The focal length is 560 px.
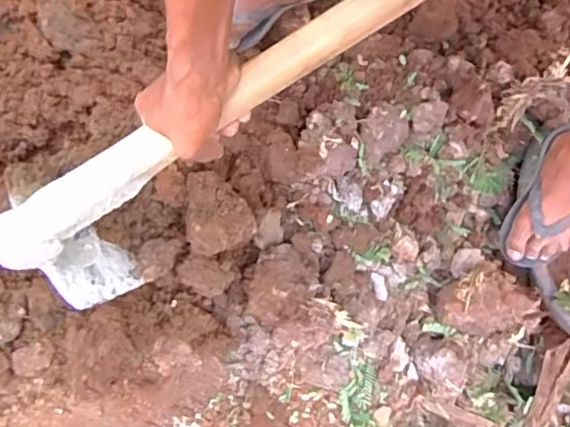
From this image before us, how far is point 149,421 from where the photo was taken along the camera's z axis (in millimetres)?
782

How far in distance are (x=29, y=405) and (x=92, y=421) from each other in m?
0.08

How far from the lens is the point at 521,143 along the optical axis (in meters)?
0.91

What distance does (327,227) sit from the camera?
2.661 ft

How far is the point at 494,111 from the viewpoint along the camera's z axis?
85.9 cm

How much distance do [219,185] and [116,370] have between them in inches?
9.99

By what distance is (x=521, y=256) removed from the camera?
0.84 metres

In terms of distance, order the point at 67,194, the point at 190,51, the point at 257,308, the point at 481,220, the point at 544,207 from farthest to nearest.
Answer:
the point at 481,220 > the point at 544,207 > the point at 257,308 > the point at 67,194 > the point at 190,51

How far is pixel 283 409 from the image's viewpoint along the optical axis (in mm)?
837

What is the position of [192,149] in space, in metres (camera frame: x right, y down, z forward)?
(-0.075, -0.053, 0.467)

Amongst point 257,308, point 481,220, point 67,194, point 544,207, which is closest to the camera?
point 67,194

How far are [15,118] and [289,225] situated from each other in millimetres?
380

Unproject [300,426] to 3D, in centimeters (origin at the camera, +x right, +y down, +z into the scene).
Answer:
(2.5, 32.1, 83.6)

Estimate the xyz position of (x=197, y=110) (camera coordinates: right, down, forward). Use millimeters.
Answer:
(-67, -81, 441)

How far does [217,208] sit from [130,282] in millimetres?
139

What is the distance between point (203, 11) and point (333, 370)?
0.57 m

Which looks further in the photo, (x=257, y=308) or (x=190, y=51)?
(x=257, y=308)

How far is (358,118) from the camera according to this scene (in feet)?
2.71

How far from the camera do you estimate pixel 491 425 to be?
0.93m

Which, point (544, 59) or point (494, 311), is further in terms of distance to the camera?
point (544, 59)

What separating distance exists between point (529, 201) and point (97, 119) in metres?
0.62

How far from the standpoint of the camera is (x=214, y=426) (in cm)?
80.7

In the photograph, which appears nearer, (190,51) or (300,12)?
(190,51)
